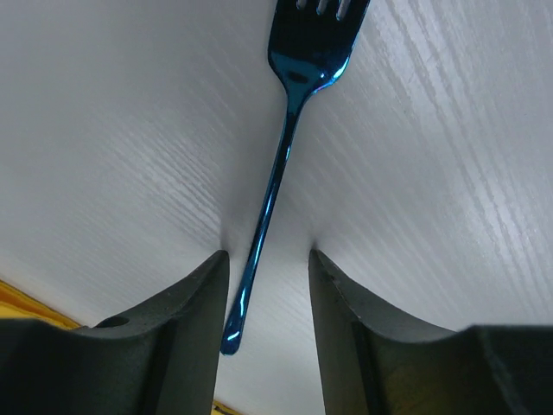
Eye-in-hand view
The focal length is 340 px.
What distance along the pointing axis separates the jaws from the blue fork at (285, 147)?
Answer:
0.4 in
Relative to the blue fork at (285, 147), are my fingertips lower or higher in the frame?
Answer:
lower
